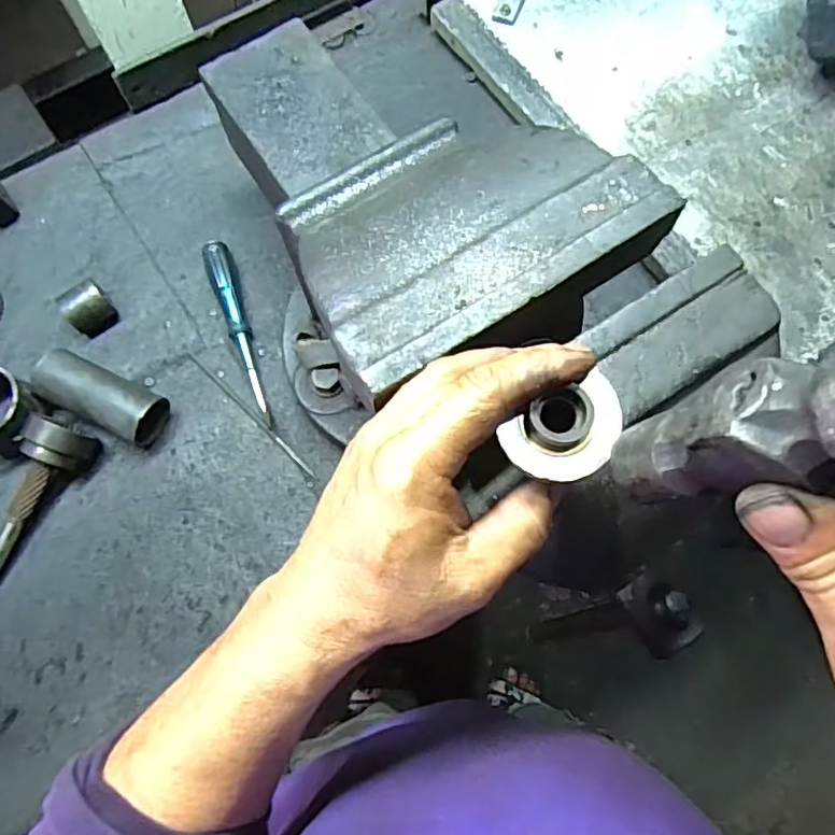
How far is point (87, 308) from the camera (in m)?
0.58
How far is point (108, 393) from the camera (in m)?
0.53
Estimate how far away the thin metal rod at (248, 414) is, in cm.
58.3
